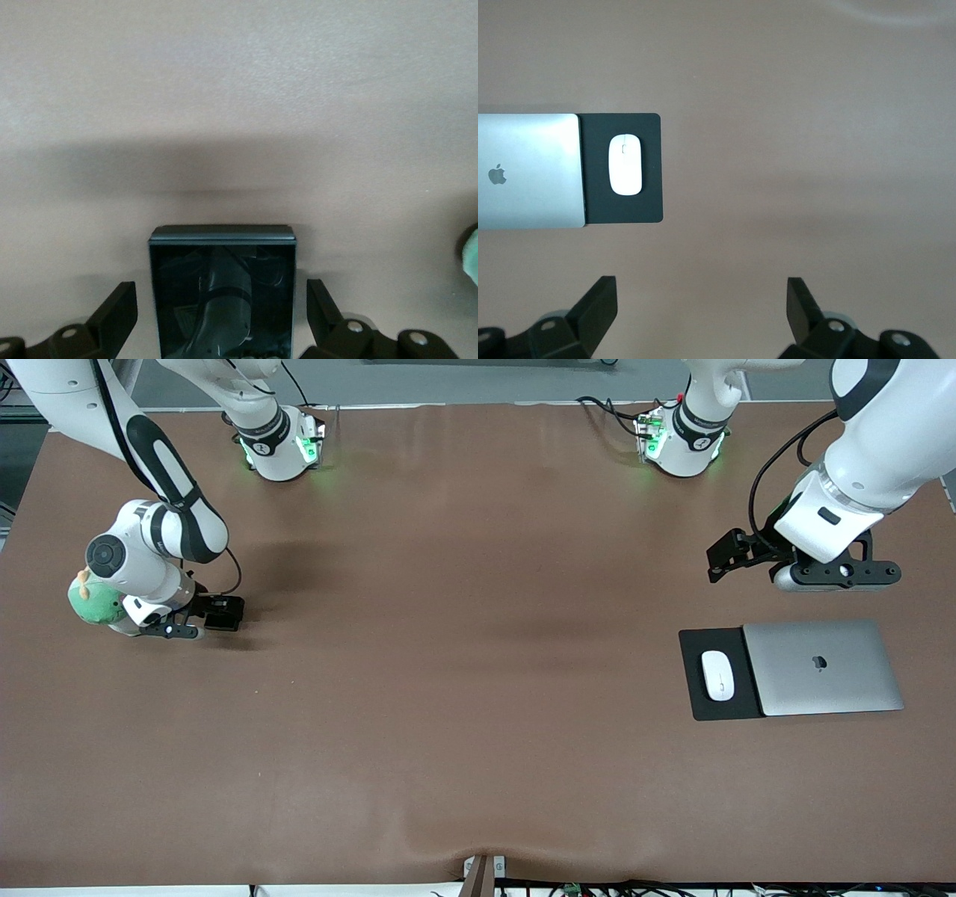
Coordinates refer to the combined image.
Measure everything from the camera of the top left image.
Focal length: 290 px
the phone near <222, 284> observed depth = 14.2 centimetres
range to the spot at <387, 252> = 15.2 centimetres
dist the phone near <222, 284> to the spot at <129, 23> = 12.9 centimetres
